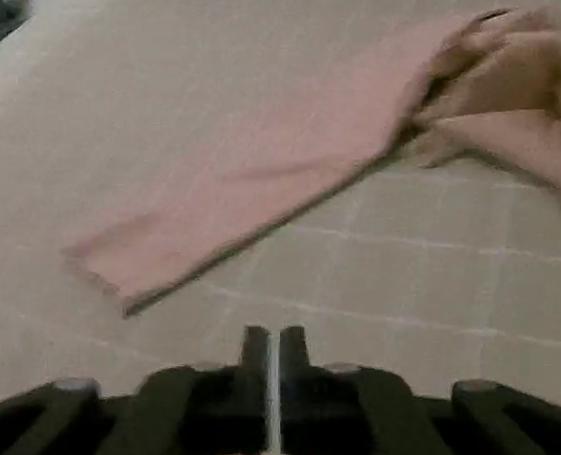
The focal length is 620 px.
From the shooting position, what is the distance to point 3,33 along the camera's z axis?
0.669 meters

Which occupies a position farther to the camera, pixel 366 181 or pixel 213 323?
pixel 366 181

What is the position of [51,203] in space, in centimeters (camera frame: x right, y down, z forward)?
(-14.9, -1.4, 38.2)

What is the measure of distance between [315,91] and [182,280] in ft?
0.559

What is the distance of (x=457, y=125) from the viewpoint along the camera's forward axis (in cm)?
32.1

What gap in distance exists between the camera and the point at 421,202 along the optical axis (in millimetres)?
300

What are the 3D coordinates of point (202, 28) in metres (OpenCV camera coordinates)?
(-0.071, -0.180, 0.531)

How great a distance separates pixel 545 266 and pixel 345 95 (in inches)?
7.34

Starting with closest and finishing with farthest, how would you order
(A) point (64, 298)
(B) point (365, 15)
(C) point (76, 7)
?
(A) point (64, 298) < (B) point (365, 15) < (C) point (76, 7)

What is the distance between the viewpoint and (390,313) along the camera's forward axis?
253mm

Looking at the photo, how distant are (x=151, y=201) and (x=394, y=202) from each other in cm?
14.2

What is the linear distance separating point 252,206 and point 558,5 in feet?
0.978

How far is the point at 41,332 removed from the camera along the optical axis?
11.66 inches

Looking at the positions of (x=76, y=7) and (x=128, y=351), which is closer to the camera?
(x=128, y=351)

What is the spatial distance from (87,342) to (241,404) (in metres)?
0.213

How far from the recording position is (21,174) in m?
0.422

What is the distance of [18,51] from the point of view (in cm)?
61.8

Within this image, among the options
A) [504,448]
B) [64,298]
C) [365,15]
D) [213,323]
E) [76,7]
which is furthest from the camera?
[76,7]

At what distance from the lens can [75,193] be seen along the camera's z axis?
384mm

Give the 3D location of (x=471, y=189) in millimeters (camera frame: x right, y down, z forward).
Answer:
(97, -18, 300)

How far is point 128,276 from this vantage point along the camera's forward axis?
0.310 m

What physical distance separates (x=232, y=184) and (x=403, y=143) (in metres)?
0.099

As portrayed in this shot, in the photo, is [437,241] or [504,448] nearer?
[504,448]
